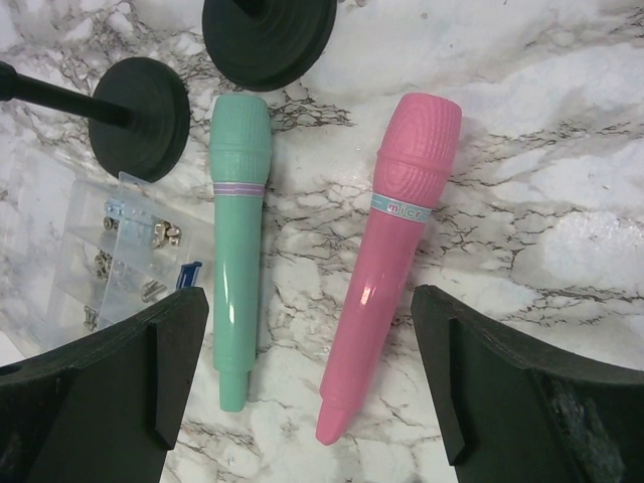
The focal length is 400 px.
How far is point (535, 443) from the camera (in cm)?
6.4
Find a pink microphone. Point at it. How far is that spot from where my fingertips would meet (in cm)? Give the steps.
Where the fingertips would meet: pixel (308, 296), depth ≈ 14.9 cm
Pink microphone: pixel (387, 252), depth ≈ 23.3 cm
Forward = object depth - fingertip depth = 23.3 - 14.9 = 8.4 cm
Right of the fingertips ≈ 4.3 cm
Down from the fingertips ≈ -1.5 cm
Total distance = √(forward² + right² + down²) = √(8.4² + 4.3² + (-1.5)²) = 9.6 cm
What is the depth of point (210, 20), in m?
0.306
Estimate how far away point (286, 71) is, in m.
0.287
